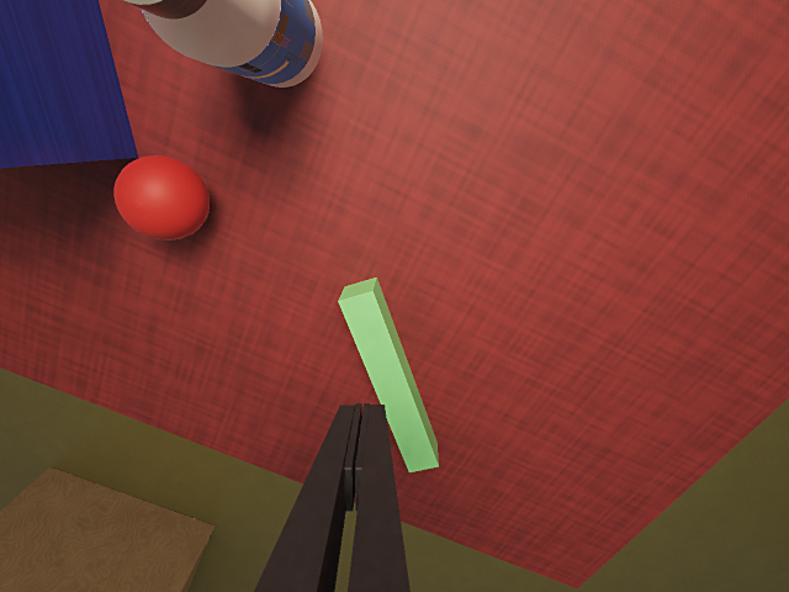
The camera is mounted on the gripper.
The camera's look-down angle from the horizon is 67 degrees.
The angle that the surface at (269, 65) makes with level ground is 90 degrees.
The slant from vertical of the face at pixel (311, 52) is 0 degrees.
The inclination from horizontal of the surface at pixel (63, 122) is 90 degrees.
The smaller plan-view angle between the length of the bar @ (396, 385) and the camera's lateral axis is 72 degrees.
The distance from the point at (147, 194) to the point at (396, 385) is 16.6 centimetres.
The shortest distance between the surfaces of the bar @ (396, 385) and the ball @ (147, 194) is 8.3 centimetres.
